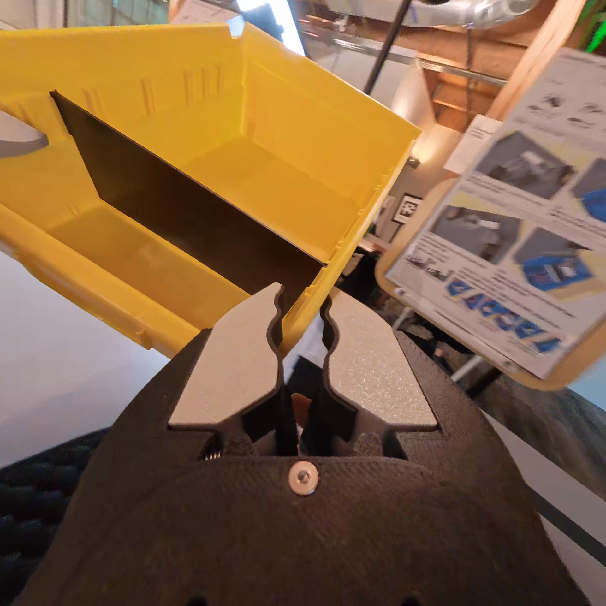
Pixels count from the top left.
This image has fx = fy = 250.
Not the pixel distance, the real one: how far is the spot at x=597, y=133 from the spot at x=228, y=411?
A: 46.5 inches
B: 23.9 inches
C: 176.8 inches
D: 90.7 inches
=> B
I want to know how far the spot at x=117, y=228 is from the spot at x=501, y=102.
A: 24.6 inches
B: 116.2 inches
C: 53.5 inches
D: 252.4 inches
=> B
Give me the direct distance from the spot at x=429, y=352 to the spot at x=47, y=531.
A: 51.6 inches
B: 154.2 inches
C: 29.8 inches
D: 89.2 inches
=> D
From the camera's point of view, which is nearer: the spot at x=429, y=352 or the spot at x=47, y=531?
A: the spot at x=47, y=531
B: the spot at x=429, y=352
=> A
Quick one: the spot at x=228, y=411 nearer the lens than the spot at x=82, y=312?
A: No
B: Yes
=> B
